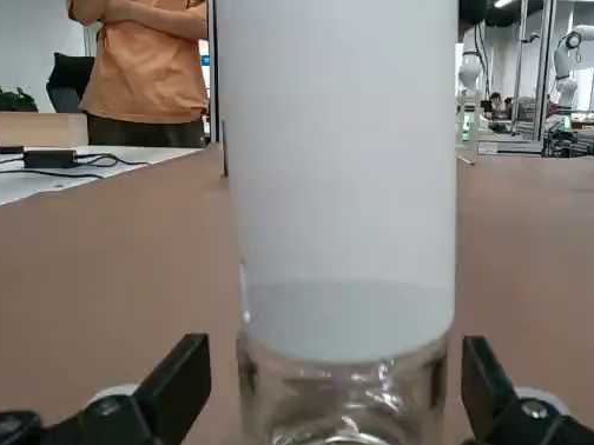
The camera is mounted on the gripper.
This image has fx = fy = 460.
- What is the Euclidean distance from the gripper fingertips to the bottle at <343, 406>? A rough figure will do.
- 2 inches.
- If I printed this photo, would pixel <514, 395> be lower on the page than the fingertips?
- Yes.
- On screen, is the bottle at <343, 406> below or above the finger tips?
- Below.
